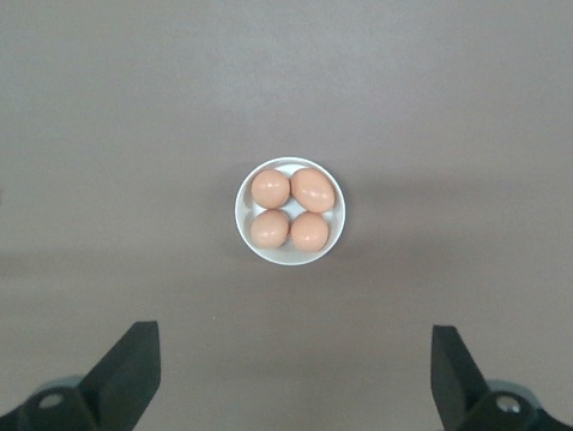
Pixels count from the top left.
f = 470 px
[request] Is the gripper going to be short of the brown egg at column 312, row 189 even after moving 170 mm in the direction it points?
(1) No
(2) Yes
[reply] 2
[request] left or right to line up w/ the bowl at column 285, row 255?
(1) left
(2) right
[reply] 1
[request] How far ahead of the fingertips is the bowl, measured along the gripper's pointing direction?
(1) 345 mm
(2) 227 mm
(3) 524 mm
[reply] 1
